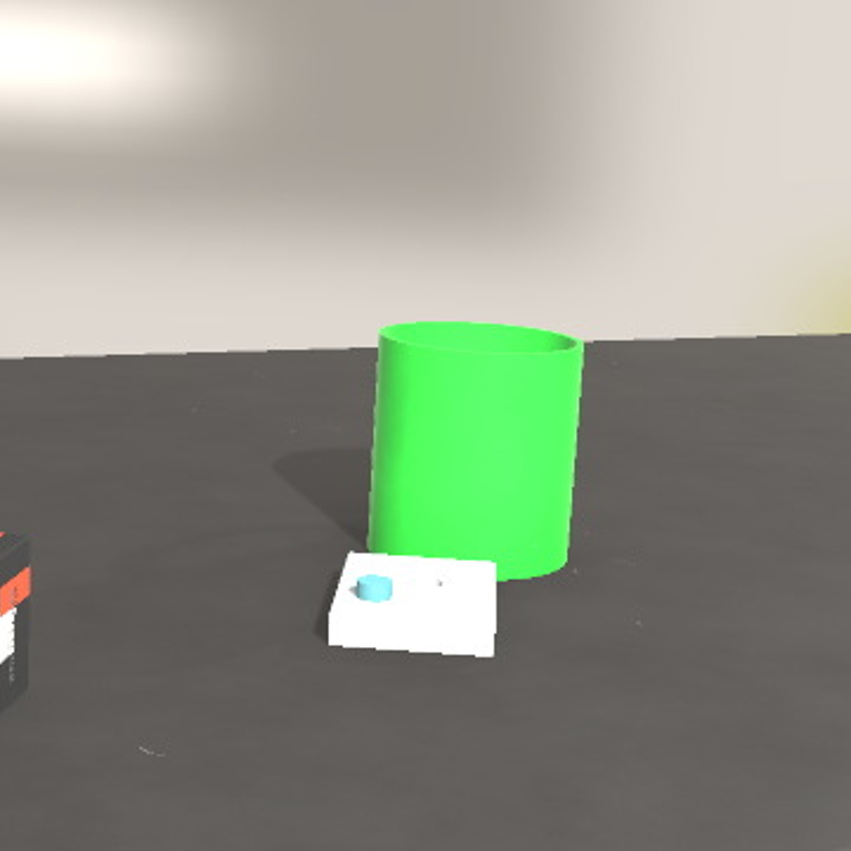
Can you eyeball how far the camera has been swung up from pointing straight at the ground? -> around 78°
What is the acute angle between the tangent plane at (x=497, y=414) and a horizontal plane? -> around 90°
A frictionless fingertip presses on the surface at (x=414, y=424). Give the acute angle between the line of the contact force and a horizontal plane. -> around 0°
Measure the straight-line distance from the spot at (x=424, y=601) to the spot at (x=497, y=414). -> around 9.9cm
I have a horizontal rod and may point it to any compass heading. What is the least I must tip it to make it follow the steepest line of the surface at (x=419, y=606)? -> around 1°
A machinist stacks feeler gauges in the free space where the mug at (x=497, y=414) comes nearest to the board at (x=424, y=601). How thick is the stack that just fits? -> around 1.5cm
